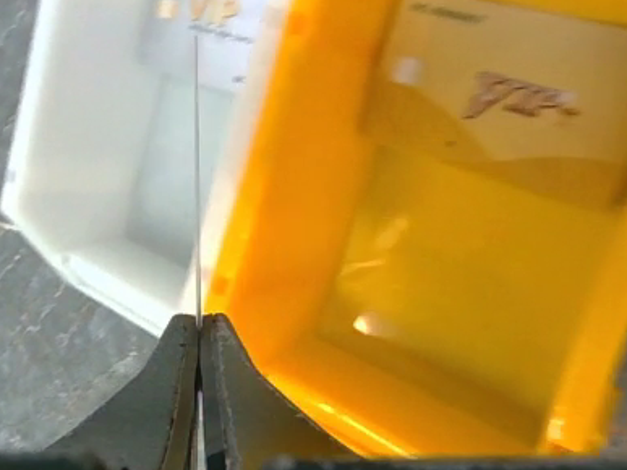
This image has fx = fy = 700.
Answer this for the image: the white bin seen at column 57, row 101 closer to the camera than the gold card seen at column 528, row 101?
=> No
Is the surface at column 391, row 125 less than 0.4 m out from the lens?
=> Yes
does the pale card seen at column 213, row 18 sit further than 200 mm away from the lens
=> Yes
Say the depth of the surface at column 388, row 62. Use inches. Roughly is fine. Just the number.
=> 10
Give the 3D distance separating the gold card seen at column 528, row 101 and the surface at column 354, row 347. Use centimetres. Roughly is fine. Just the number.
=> 12
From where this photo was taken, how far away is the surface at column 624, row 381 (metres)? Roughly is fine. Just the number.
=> 0.25
